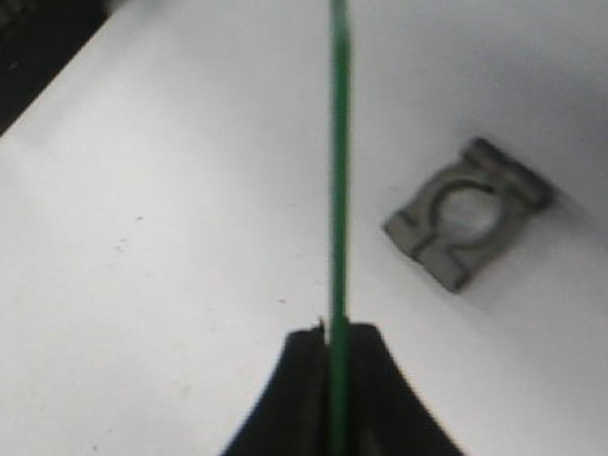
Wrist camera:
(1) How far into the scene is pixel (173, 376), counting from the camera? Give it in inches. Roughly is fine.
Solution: 13
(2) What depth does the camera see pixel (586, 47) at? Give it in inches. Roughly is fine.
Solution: 12
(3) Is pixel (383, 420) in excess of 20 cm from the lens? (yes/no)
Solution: no
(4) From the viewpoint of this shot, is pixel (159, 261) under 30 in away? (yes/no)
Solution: yes
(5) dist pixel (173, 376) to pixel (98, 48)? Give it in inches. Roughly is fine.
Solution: 7
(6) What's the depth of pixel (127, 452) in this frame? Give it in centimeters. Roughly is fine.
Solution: 34
